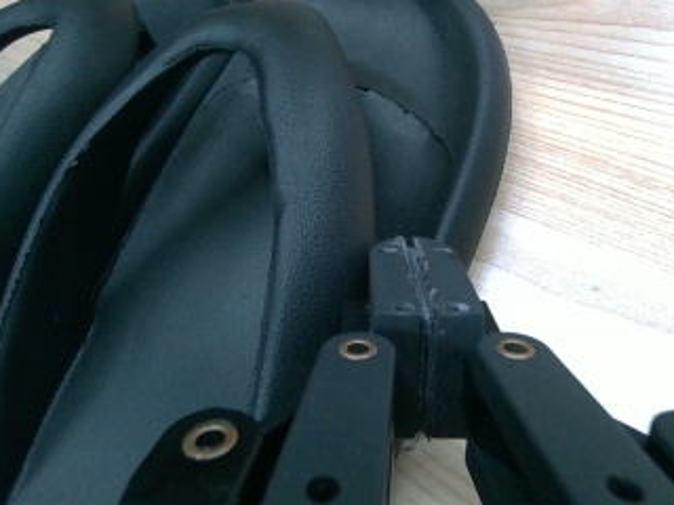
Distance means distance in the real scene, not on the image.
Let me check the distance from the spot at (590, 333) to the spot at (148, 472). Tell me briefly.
approx 11.3 cm

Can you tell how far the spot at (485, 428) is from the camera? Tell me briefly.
Roughly 7.0 cm from the viewpoint.

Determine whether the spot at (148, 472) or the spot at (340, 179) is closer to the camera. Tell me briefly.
The spot at (148, 472), by the look of it.

